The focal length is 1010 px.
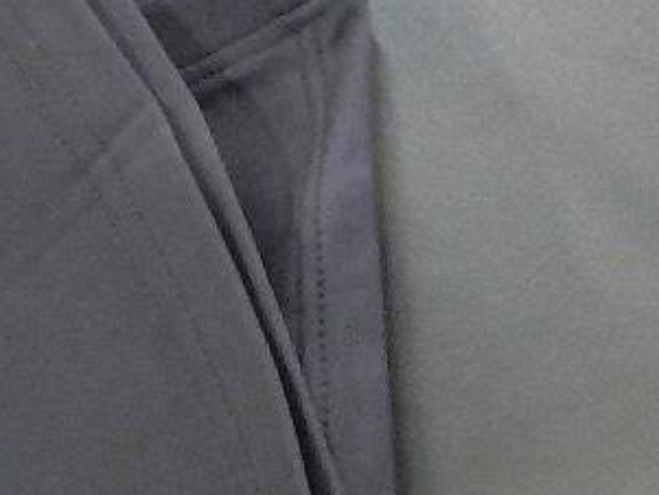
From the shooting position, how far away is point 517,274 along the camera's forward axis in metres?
0.20

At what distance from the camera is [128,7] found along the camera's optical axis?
0.680 feet

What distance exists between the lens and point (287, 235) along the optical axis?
0.663 feet

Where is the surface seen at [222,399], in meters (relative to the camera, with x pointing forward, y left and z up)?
(0.198, 0.021, -0.030)

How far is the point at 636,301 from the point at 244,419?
7.8 cm

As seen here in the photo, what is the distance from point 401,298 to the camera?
0.662 ft

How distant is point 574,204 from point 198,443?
0.285ft

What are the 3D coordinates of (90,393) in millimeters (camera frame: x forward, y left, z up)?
(203, 49, -30)

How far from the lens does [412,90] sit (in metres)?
0.21

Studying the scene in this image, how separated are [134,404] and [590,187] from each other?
99 millimetres

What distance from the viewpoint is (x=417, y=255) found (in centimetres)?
20.2

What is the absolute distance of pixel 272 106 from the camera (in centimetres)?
20.9

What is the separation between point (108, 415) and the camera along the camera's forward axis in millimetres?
202

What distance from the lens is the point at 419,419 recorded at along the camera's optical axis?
199mm

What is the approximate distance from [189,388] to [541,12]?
0.10m

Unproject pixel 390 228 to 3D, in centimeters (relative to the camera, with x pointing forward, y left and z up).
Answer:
(20.3, -1.2, 0.4)

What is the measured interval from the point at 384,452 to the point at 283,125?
68 millimetres

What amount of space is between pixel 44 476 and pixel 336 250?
0.08 metres
